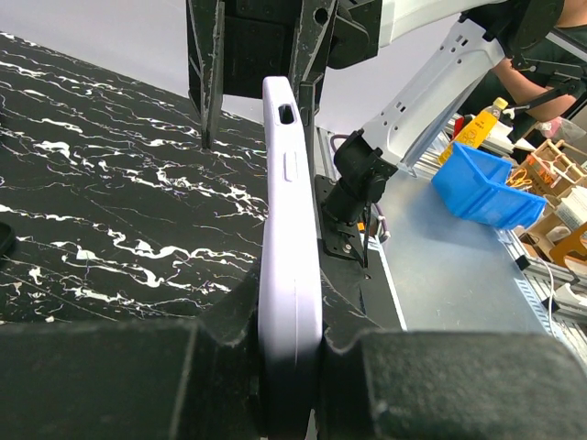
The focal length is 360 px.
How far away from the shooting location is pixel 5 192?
0.400m

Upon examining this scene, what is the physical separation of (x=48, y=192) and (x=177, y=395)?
48.1 centimetres

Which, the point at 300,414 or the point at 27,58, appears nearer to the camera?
the point at 300,414

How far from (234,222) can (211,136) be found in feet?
1.094

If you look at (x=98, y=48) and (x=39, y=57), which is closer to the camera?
(x=39, y=57)

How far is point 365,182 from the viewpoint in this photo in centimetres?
53.1

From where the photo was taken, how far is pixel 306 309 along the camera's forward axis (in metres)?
0.074

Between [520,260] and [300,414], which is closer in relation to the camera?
[300,414]

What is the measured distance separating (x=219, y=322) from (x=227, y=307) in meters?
0.010

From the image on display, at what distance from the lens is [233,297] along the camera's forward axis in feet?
0.328

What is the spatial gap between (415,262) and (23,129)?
0.635 meters

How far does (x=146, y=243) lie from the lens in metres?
0.431

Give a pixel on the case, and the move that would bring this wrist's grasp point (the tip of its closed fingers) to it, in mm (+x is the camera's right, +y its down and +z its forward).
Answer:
[289, 229], offset (1, -18, -64)

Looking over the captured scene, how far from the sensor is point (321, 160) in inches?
29.60

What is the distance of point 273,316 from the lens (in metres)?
0.073

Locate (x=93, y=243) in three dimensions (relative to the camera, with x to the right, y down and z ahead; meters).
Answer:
(-0.228, 0.023, 0.401)

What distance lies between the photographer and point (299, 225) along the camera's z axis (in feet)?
0.284

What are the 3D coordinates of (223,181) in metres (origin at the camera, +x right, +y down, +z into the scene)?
(-0.114, -0.068, 0.573)
